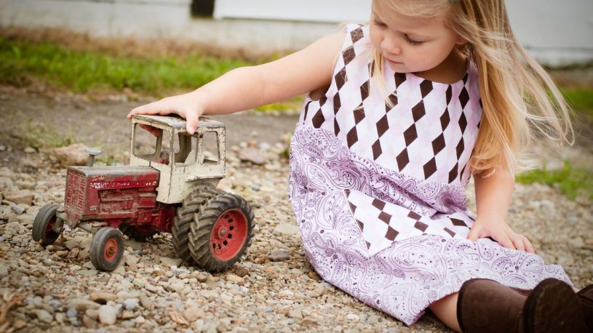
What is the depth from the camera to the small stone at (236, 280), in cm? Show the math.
Opposite edges: (225, 276), (244, 284)
True size across the line of sight: about 2.5 cm
Size in the image = sqrt((244 - 225)^2 + (284 - 276)^2) = 21 px
Focal length: about 1140 px
Distance = focal length * true size / size in the image = 1140 * 2.5 / 21 = 135.7 cm
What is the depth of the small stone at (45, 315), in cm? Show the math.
Opposite edges: (34, 312), (53, 317)
True size across the line of sight: about 2.1 cm
Size in the image = sqrt((53 - 34)^2 + (317 - 312)^2) = 20 px
Distance = focal length * true size / size in the image = 1140 * 2.1 / 20 = 119.7 cm
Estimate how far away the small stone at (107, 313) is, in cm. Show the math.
Opposite edges: (107, 305), (107, 325)
True size across the line of sight: about 2.2 cm
Size in the image = 325 - 305 = 20 px
Distance = focal length * true size / size in the image = 1140 * 2.2 / 20 = 125.4 cm
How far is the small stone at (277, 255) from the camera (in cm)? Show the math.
Opposite edges: (267, 256), (290, 254)
True size across the line of sight: about 3.2 cm
Size in the image = sqrt((290 - 267)^2 + (256 - 254)^2) = 23 px
Distance = focal length * true size / size in the image = 1140 * 3.2 / 23 = 158.6 cm
